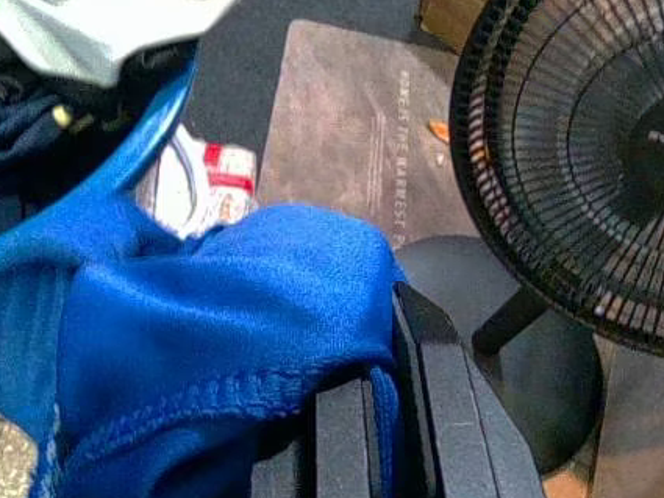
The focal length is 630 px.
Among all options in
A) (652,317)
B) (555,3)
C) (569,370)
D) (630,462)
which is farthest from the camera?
(569,370)

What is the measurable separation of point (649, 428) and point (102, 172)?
61.2 centimetres

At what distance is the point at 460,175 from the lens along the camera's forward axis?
51.6cm

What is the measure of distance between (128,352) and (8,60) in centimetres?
25.8

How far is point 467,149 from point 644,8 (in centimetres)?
15.4

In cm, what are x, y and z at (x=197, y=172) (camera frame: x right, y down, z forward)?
(-8.9, -5.1, 41.4)

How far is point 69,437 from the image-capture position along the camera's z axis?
0.081 meters

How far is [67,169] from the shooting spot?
0.998 ft

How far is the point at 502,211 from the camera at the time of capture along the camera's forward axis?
517mm

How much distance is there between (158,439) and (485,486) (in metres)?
0.037

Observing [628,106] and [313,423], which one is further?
[628,106]

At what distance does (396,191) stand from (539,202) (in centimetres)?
46.5

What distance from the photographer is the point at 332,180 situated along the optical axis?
93.9 centimetres

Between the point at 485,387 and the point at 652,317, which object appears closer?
the point at 485,387

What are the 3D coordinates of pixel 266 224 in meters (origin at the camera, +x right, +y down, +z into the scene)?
(-0.011, -0.004, 0.105)

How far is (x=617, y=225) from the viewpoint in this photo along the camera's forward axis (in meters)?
0.485

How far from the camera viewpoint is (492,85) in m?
0.474

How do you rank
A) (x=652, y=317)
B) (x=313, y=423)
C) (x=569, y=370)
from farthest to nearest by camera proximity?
(x=569, y=370), (x=652, y=317), (x=313, y=423)

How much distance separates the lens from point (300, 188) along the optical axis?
0.918m

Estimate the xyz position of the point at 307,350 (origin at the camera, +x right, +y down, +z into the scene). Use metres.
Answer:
(-0.003, 0.012, 0.076)

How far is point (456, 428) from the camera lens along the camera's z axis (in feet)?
0.243

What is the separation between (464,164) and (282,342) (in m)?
0.455

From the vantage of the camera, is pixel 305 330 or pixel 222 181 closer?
pixel 305 330
